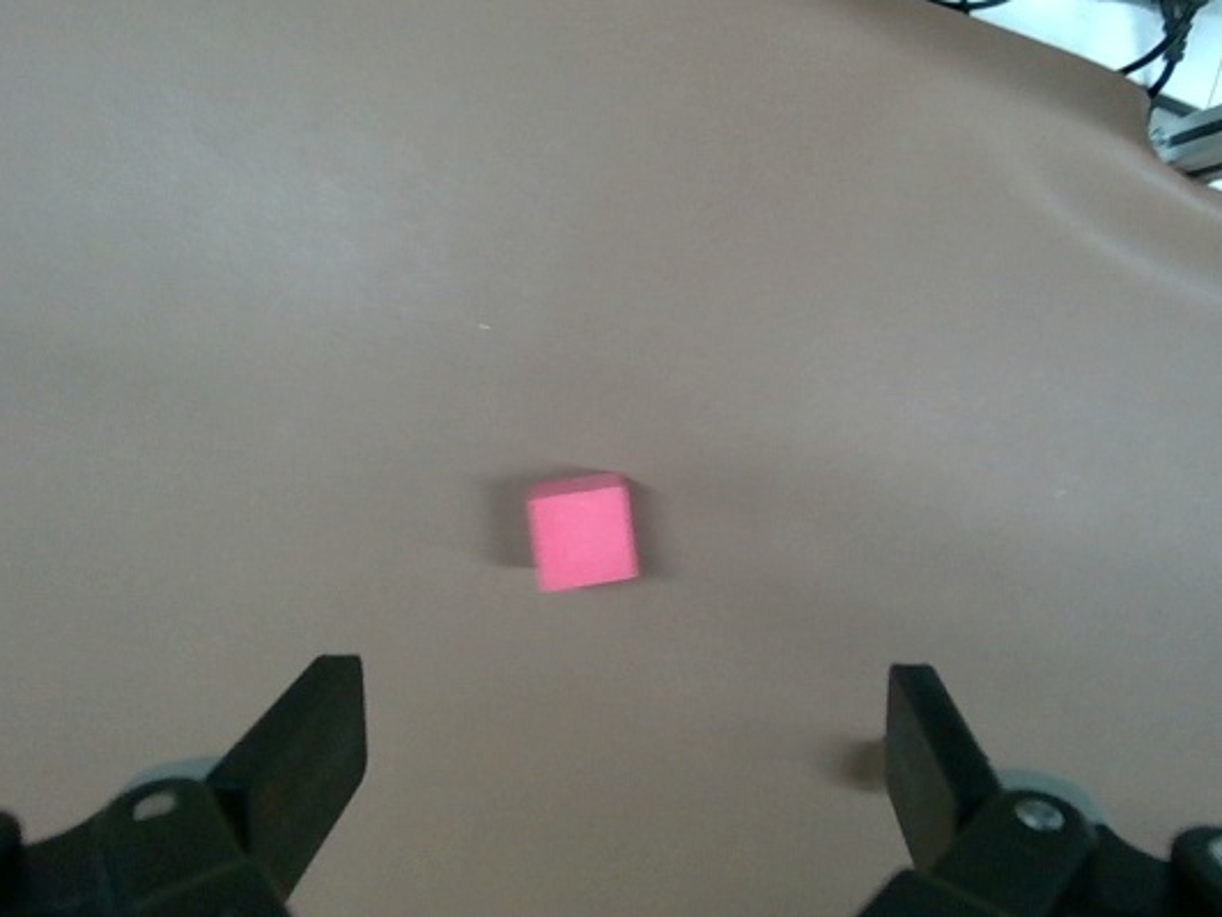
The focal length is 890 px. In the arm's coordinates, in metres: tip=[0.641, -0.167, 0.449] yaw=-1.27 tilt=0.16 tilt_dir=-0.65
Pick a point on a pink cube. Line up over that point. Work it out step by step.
Pink cube: at (579, 520)
Going straight down, the gripper lands at: (585, 468)
Offset right in the image ≈ -0.004 m
Offset up in the image ≈ -0.026 m
Image right, in the arm's axes = (cos(yaw), sin(yaw)) = (cos(-1.27), sin(-1.27)) = (0.296, -0.955)
Image up, in the arm's axes = (-sin(yaw), cos(yaw)) = (0.955, 0.296)
Move = offset right * image right + offset up * image up = -0.004 * (0.296, -0.955) + (-0.026) * (0.955, 0.296) = (-0.026, -0.004) m
Goal = tip + move = (0.641, -0.167) + (-0.026, -0.004) = (0.615, -0.171) m
Distance to move = sqrt((-0.026)^2 + (-0.004)^2) = 0.026 m
Already lined up (within 0.02 m)? 0.026 >= 0.02, so no
